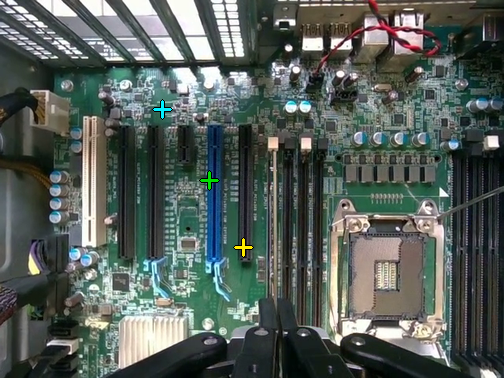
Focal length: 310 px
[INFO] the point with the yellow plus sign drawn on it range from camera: 21 centimeters
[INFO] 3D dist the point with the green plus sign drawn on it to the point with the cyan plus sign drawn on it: 6 centimeters
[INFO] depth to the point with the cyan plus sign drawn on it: 22 centimeters
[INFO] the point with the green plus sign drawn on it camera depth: 21 centimeters
